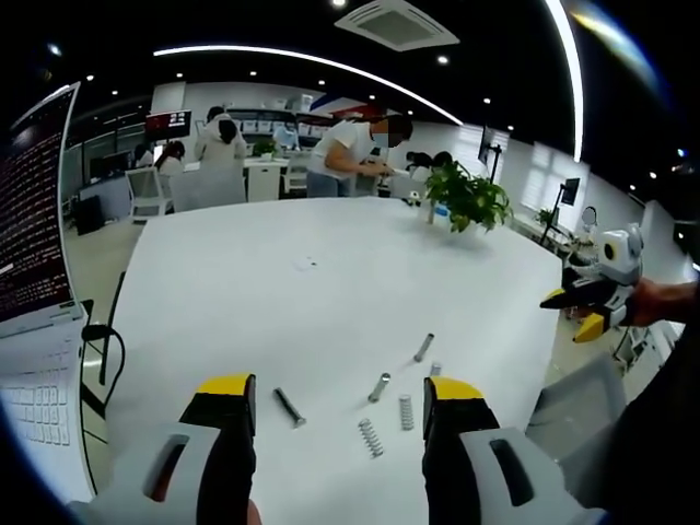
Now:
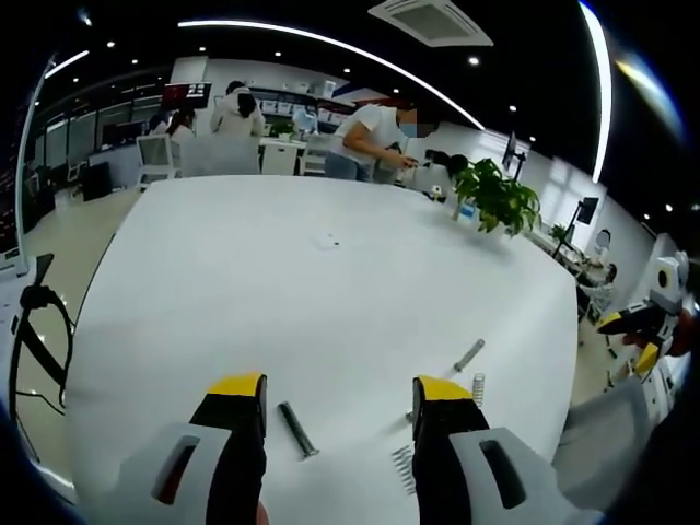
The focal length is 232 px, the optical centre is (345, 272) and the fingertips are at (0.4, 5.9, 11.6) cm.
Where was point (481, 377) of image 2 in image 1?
[438, 365]
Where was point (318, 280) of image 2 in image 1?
[301, 297]
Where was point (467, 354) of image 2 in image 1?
[422, 346]
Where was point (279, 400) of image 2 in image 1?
[273, 388]
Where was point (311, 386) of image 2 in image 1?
[297, 377]
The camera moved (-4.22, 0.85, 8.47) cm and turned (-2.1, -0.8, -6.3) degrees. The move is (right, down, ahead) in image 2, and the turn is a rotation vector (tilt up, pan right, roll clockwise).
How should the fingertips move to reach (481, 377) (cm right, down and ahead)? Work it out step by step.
Same point in image 1: (438, 365)
Lens distortion: too large to triangulate
Depth by eye ≈ 25.7 cm
Right of the camera ≈ 19.0 cm
Down from the camera ≈ 14.6 cm
Offset = (right, down, depth) − fingertips = (19.0, 14.6, 25.7) − (0.4, 5.9, 11.6) = (18.6, 8.7, 14.1) cm
Between the fingers? no
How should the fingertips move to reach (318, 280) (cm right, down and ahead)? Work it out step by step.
Same point in image 1: (301, 297)
Lens distortion: too large to triangulate
Depth by eye ≈ 37.4 cm
Right of the camera ≈ -4.2 cm
Down from the camera ≈ 1.2 cm
Offset = (right, down, depth) − fingertips = (-4.2, 1.2, 37.4) − (0.4, 5.9, 11.6) = (-4.6, -4.7, 25.8) cm
Between the fingers? no
